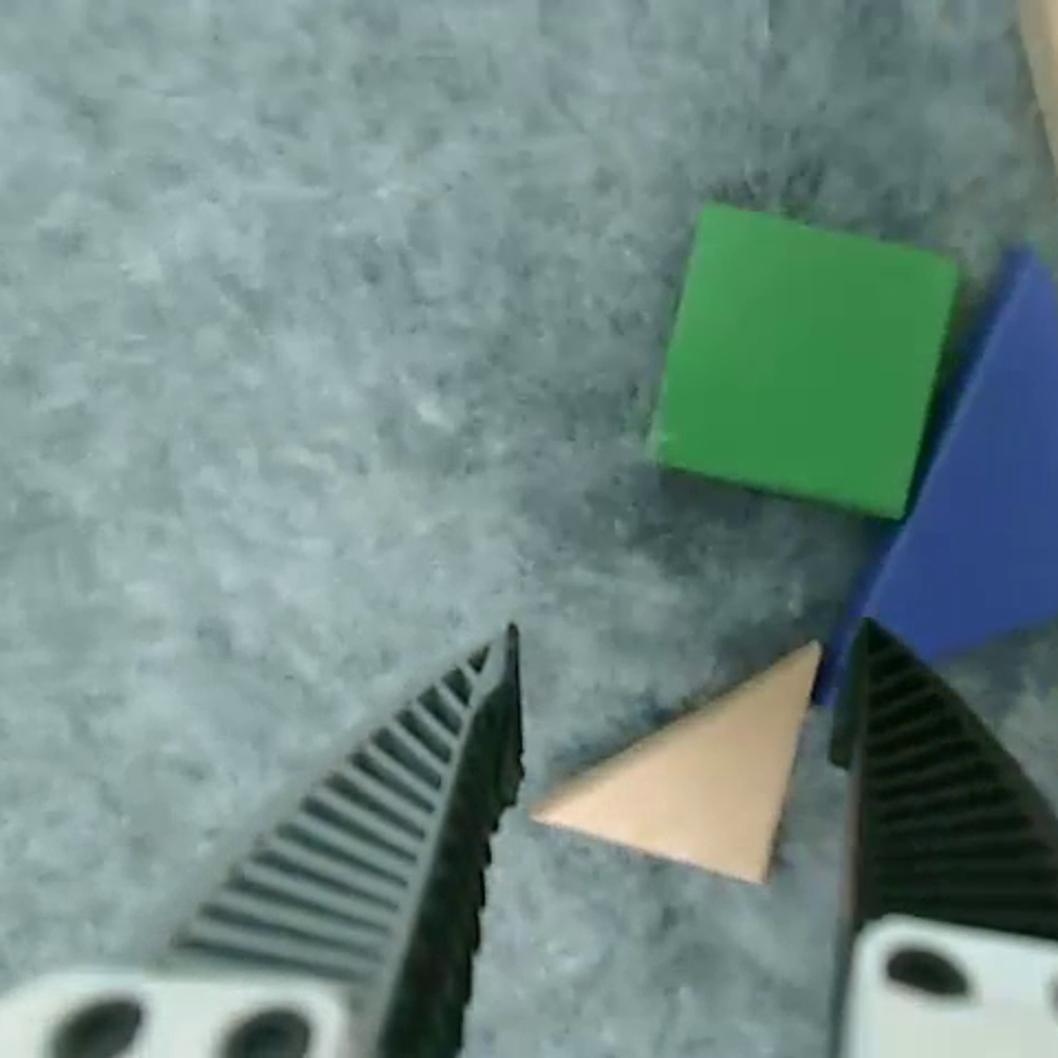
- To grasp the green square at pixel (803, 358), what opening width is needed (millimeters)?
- 36 mm.
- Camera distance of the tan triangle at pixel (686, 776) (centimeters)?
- 13.9 cm.
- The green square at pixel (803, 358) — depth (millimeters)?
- 131 mm.
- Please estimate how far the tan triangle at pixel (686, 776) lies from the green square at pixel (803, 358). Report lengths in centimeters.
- 6.0 cm.
